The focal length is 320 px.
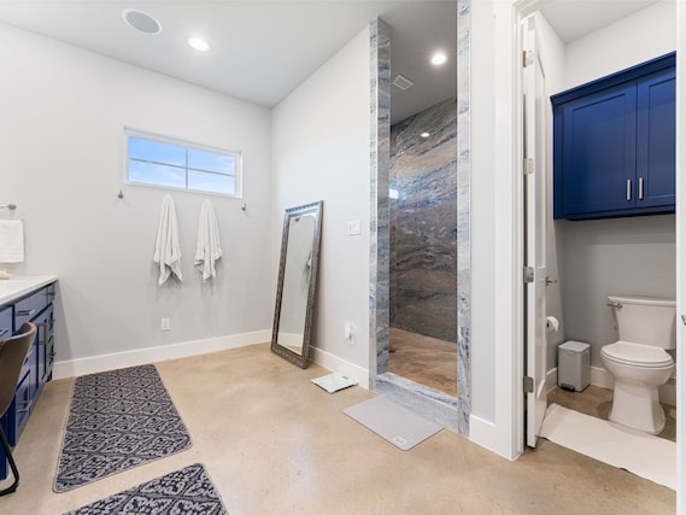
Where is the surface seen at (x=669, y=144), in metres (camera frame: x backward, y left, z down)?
(-1.99, -2.14, -0.74)

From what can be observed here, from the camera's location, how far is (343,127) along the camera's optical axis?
2.82 metres

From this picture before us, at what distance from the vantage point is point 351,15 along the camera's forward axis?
243 centimetres

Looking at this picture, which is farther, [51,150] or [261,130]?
[261,130]

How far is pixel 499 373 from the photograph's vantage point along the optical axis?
1654 mm

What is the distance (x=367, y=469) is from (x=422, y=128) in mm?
3782

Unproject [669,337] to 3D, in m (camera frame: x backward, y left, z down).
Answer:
(-2.09, -2.25, 0.55)

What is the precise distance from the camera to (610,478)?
145 cm

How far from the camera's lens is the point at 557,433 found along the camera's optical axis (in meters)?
1.84

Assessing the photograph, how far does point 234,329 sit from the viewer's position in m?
3.71

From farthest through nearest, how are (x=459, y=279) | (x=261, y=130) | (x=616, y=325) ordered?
(x=261, y=130) → (x=616, y=325) → (x=459, y=279)

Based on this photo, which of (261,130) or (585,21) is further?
(261,130)

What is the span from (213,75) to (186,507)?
3.51 meters

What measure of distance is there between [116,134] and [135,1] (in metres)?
1.15

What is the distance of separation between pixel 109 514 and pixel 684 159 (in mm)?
2440

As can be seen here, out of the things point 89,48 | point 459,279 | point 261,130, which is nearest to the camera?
point 459,279

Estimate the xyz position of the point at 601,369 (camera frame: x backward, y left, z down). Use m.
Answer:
(-2.49, -2.10, 0.91)

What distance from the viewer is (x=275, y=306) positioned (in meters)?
3.68

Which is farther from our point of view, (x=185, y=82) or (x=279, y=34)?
(x=185, y=82)

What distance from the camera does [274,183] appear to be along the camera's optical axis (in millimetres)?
3914

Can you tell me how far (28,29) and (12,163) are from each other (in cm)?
109

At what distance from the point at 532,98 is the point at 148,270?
3459mm

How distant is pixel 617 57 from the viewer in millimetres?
2370
